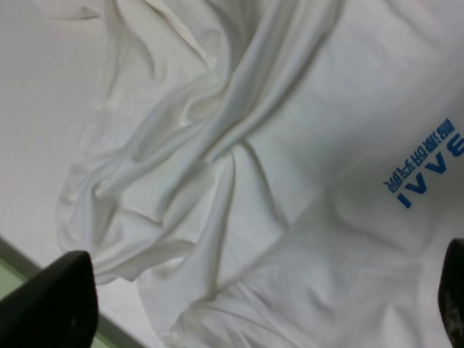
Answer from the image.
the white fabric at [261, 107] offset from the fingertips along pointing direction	17 centimeters
